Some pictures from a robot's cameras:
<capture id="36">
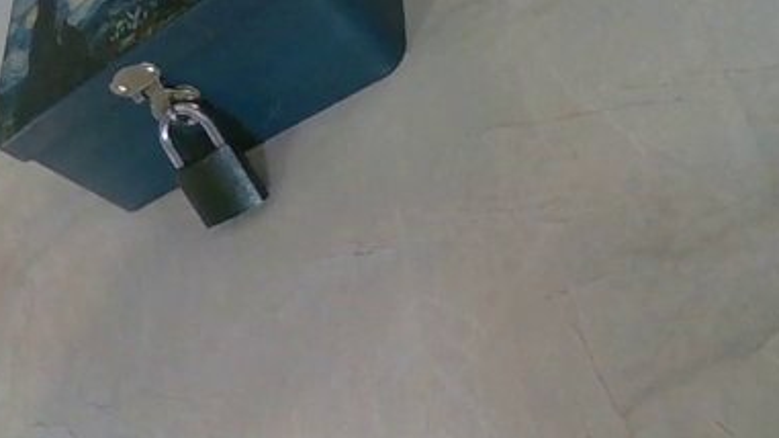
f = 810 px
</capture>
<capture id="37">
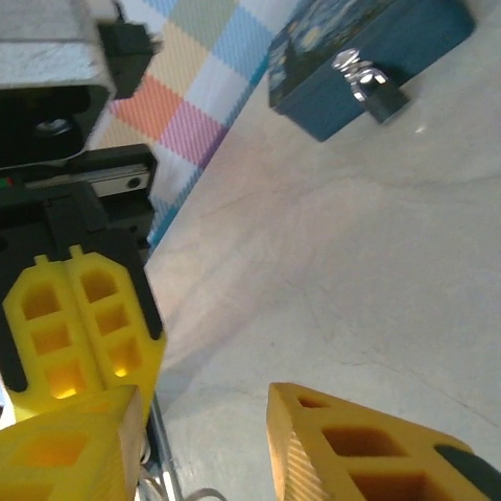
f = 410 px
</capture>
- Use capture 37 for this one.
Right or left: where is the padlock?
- Right.
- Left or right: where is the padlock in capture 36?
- Left.
